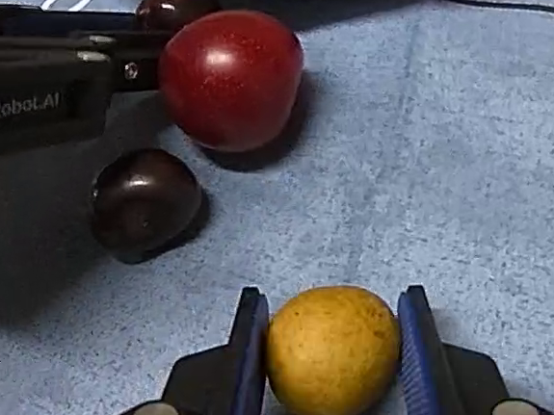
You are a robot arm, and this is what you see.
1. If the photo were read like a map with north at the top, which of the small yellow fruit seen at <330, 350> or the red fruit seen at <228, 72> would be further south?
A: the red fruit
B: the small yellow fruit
B
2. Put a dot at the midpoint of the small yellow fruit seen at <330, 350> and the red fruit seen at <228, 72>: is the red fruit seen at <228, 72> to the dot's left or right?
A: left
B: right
A
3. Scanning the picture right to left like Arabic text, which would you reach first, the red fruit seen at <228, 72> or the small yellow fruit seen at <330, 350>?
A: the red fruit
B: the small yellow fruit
B
